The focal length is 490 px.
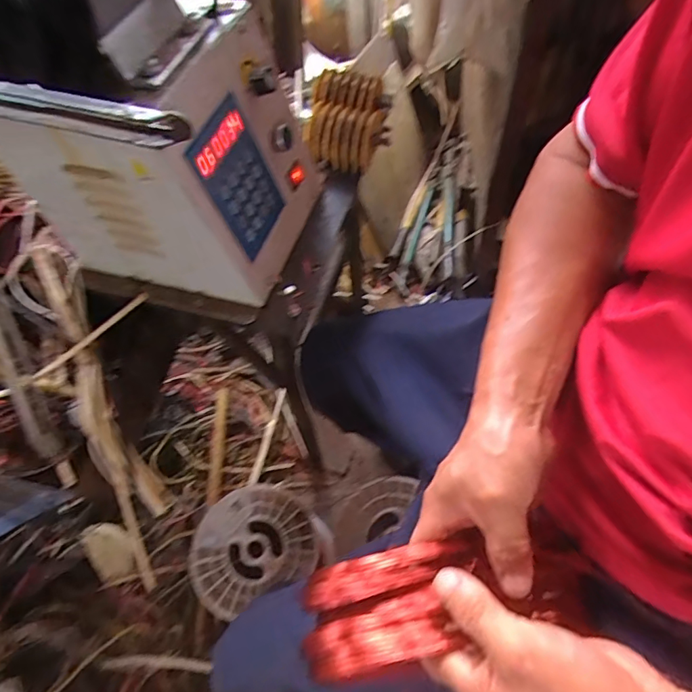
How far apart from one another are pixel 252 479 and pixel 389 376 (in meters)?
0.53

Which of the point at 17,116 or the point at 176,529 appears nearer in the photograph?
the point at 17,116

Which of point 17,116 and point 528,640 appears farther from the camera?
point 17,116

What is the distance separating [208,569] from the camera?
0.75 m

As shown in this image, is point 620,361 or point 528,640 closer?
point 528,640

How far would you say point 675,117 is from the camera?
268mm

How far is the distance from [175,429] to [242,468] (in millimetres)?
166

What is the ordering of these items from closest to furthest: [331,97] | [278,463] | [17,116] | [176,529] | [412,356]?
[17,116] < [412,356] < [331,97] < [176,529] < [278,463]

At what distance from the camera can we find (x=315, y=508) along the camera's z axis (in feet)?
3.21

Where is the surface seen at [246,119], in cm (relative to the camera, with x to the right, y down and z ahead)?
(-9.9, -22.7, 48.5)

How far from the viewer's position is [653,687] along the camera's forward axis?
25.0 cm

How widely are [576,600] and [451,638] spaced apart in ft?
0.33

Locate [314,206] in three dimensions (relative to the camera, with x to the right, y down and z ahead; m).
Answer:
(-0.040, -0.178, 0.620)

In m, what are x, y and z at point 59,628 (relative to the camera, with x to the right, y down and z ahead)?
(-0.507, 0.501, 0.859)

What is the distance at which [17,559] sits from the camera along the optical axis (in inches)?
35.76

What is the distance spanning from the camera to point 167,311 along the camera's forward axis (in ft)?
1.95

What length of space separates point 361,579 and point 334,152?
1.683ft

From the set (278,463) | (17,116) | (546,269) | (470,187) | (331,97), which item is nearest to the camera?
(17,116)

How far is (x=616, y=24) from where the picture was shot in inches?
24.80

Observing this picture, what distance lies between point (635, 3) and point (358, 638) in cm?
77.1

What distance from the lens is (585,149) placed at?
364 millimetres

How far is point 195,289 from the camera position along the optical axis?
1.874ft

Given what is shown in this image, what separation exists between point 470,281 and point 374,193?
310 millimetres
